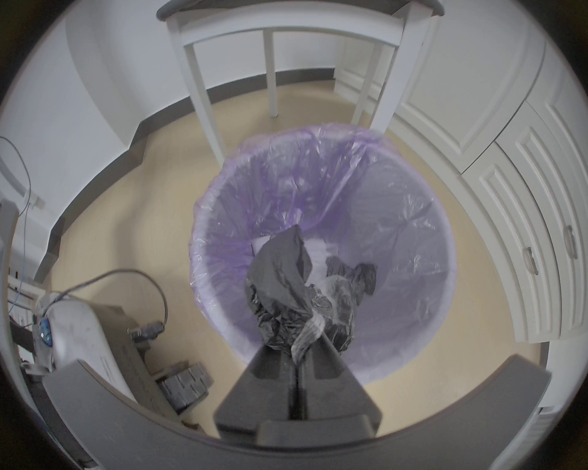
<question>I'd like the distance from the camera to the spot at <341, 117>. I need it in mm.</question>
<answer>588 mm.</answer>
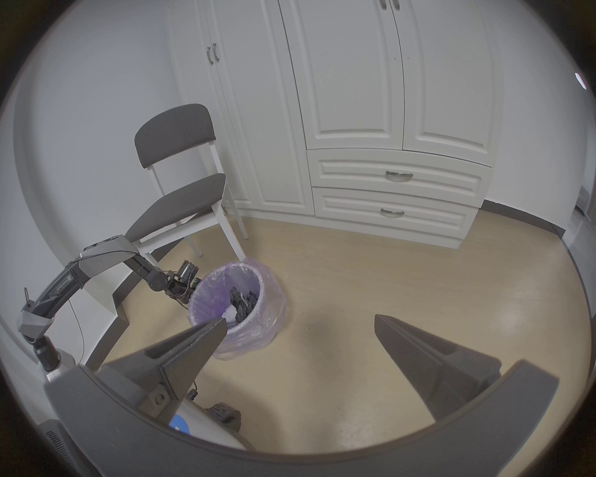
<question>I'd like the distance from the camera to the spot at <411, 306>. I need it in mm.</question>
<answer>497 mm.</answer>
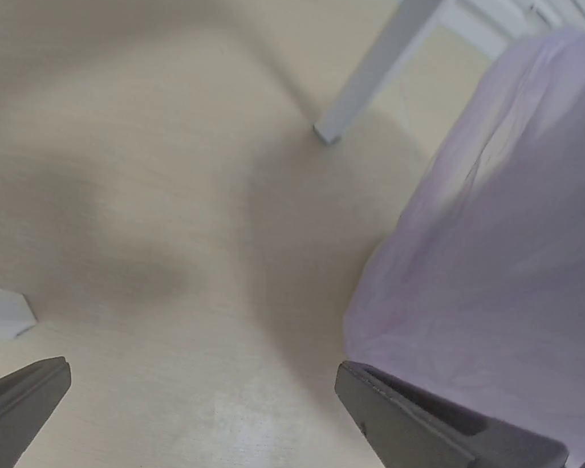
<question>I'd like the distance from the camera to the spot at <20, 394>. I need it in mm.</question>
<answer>49 mm.</answer>
